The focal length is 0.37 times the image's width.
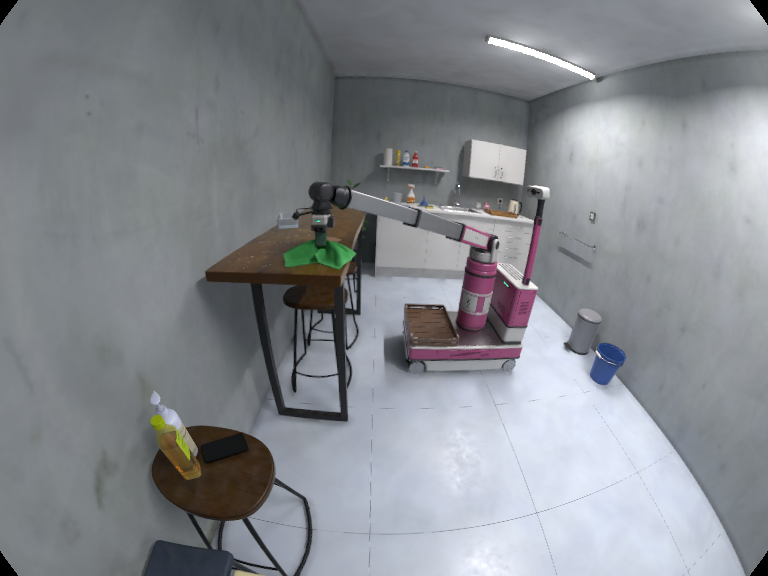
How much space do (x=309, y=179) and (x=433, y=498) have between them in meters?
2.679

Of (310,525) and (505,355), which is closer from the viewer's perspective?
(310,525)

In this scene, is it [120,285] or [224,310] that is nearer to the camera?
[120,285]

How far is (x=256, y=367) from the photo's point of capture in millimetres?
1483

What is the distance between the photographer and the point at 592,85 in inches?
69.88

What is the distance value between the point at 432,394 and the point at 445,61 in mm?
3268

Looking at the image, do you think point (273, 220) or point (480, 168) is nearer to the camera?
point (273, 220)

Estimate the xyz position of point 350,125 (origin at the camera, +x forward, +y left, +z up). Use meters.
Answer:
(3.314, 0.449, 2.180)

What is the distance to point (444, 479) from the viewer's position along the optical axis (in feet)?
3.777

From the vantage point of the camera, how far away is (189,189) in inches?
31.12

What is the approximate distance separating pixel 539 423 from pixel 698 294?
1.440 meters

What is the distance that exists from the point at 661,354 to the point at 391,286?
2880mm

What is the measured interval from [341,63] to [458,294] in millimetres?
3129

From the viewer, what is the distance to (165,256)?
706 mm

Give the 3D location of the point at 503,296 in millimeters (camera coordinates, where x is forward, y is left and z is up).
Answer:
(1874, -850, -60)

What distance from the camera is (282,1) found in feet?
3.348

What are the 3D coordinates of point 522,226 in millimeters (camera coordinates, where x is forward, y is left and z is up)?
(3311, -1814, 806)

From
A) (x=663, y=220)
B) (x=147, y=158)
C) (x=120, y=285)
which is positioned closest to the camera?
(x=120, y=285)

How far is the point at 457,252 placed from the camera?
11.336ft

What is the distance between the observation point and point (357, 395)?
170.2 cm

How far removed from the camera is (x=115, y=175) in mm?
439

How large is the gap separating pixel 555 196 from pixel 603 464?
9.505 feet

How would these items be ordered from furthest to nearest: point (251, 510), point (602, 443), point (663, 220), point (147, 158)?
point (663, 220) → point (602, 443) → point (147, 158) → point (251, 510)
